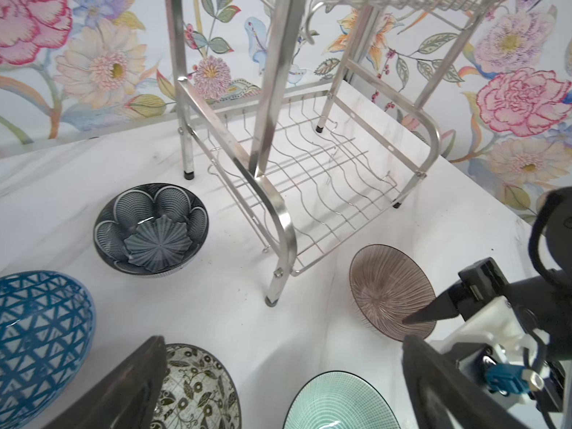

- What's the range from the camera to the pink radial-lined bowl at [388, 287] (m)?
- approx. 0.348 m
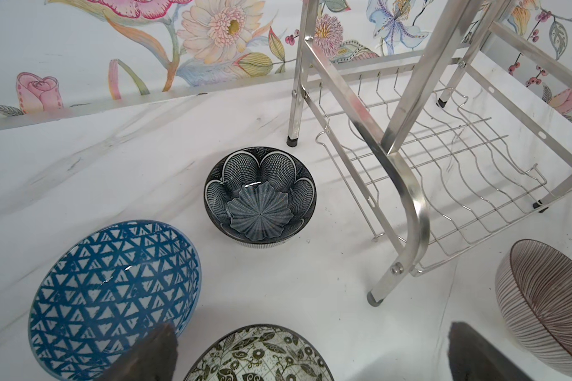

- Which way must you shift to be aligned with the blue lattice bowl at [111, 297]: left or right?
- left
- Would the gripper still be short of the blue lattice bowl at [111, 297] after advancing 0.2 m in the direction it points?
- no
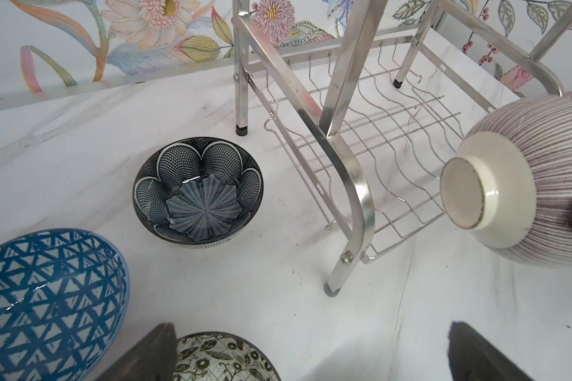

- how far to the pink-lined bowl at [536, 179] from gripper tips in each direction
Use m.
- right 0.129 m, then up 0.016 m, then forward 0.081 m
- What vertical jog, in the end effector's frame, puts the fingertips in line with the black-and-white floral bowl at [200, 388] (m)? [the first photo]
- down 0.158 m
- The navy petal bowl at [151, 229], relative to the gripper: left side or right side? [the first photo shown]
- left
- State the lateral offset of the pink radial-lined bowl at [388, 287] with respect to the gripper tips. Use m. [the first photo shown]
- right 0.151 m
